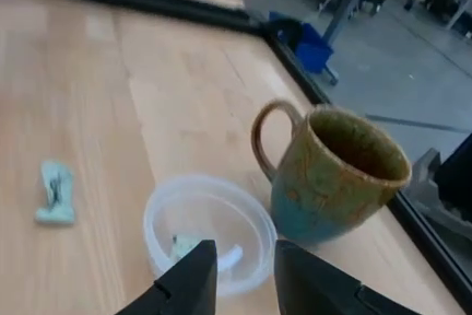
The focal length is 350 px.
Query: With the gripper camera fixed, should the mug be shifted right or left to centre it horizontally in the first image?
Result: left
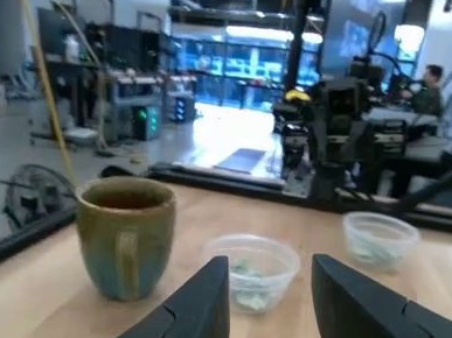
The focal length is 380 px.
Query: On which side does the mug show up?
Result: left
